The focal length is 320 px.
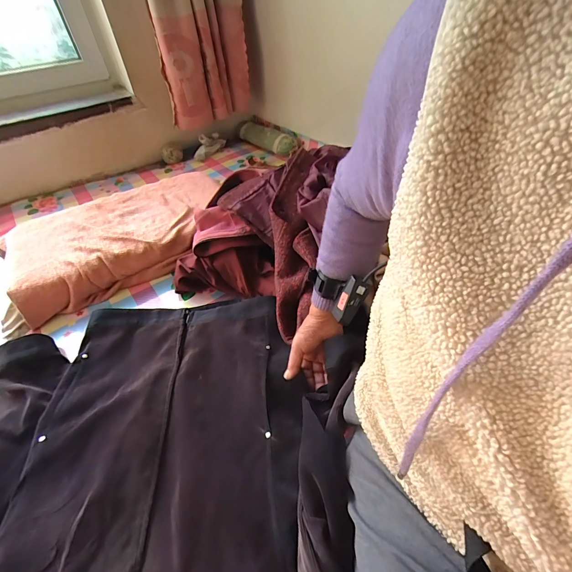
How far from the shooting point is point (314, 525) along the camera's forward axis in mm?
362

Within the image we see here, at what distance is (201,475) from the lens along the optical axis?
0.455 metres

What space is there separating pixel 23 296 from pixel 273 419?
1.941ft

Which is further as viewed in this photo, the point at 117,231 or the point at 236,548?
the point at 117,231

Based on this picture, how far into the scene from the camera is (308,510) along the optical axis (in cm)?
37.2

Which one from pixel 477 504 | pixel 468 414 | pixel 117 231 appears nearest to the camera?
pixel 468 414

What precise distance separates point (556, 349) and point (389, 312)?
0.122 meters

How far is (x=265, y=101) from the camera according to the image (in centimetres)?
136.1

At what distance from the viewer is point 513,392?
16.7 centimetres

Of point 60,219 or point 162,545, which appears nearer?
point 162,545

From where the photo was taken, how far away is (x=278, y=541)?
0.391 meters

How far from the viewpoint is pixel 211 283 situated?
71.6 cm

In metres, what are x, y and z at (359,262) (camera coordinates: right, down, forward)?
(0.105, -0.034, 0.450)

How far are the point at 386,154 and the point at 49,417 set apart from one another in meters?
0.632

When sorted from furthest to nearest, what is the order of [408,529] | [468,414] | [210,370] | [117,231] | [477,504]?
[117,231], [210,370], [408,529], [477,504], [468,414]

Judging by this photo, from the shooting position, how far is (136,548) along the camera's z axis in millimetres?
409

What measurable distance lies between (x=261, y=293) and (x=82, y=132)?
958 millimetres

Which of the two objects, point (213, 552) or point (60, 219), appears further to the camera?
point (60, 219)

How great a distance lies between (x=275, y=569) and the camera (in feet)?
1.234

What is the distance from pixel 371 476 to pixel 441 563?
0.091m

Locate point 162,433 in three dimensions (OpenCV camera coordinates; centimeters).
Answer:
(-20.2, 24.2, 51.9)

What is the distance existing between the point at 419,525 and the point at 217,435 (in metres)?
0.313

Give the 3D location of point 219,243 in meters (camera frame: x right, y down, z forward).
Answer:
(-0.147, -0.093, 0.697)
